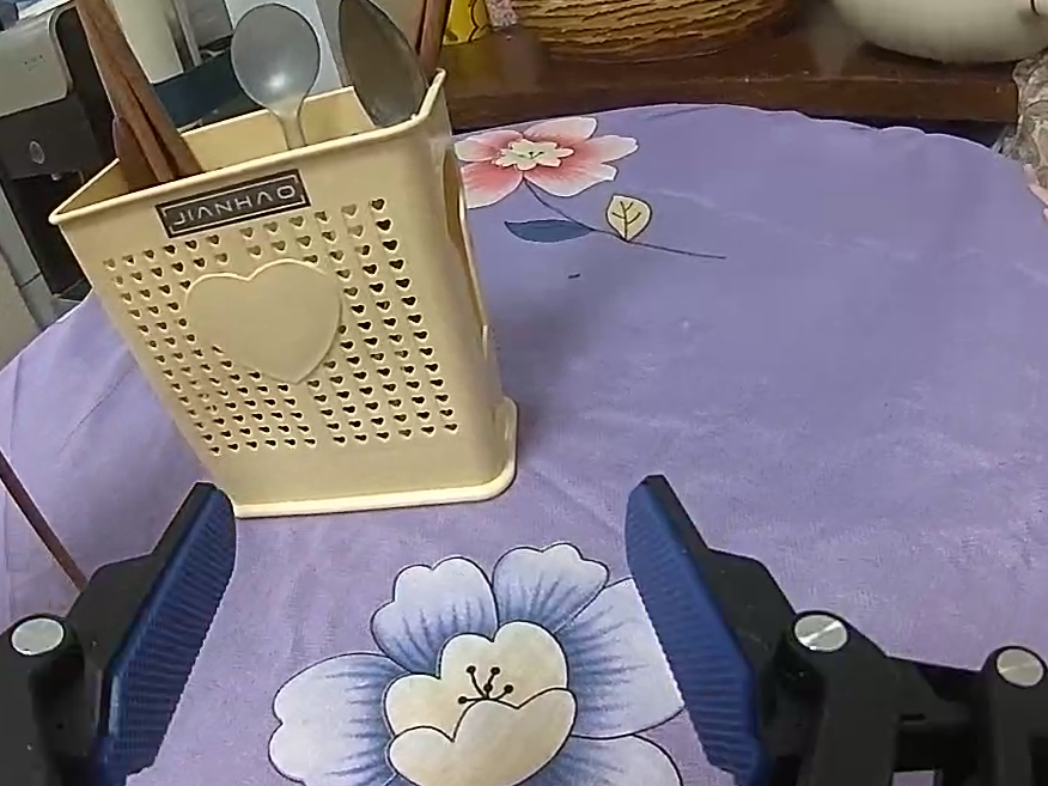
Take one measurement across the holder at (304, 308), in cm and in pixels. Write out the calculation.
Real size ~ 16.7 cm
Edge pixels: (240, 118), (324, 512)
Size in pixels = sqrt((324 - 240)**2 + (512 - 118)**2) = 403 px
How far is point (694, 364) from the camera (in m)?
0.316
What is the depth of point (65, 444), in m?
0.396
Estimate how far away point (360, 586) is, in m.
0.264
